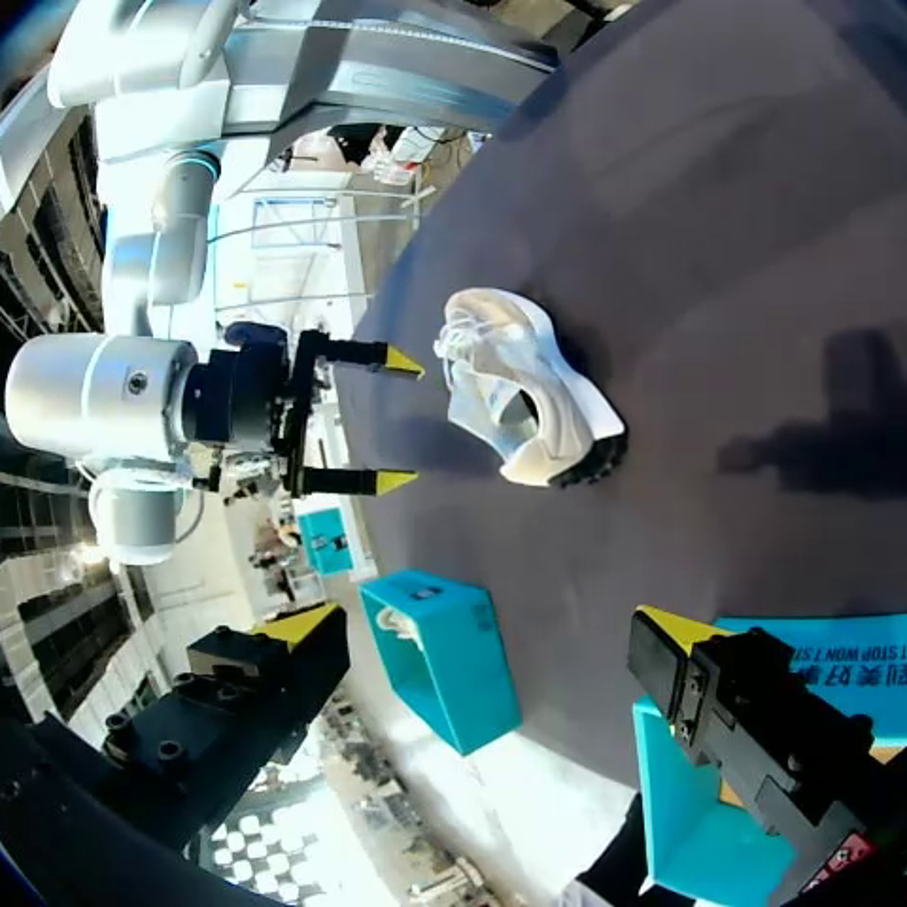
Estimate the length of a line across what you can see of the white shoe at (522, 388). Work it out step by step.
Physical size ~ 12.3 cm
Endpoints: (467, 428), (563, 360)
Size in pixels = sqrt((563 - 467)**2 + (428 - 360)**2) = 118 px
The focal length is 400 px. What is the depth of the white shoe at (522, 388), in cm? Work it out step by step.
Distance = focal length * physical size / size in pixels = 400 * 12.3 / 118 = 41.7 cm
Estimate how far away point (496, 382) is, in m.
0.393
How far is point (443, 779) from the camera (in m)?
4.190
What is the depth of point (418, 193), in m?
2.005
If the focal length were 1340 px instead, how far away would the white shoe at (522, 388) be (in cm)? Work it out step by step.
Distance = focal length * physical size / size in pixels = 1340 * 12.3 / 118 = 139.7 cm
